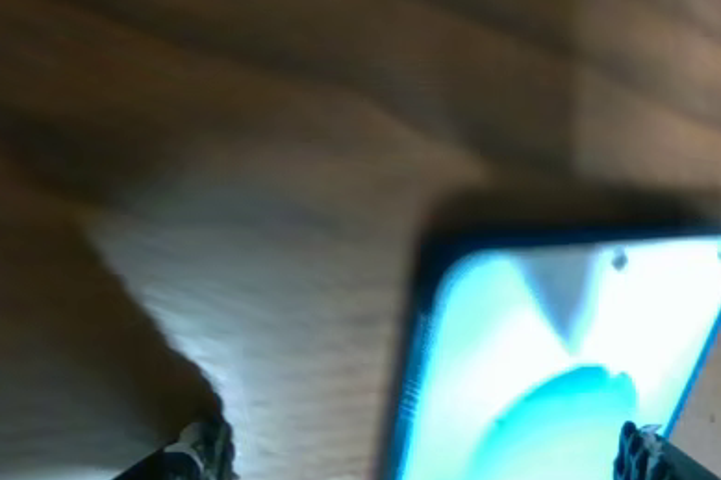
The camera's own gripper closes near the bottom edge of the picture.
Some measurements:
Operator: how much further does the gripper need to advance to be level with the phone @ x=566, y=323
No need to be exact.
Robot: approx. 2 centimeters
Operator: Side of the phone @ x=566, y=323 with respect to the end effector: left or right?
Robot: right
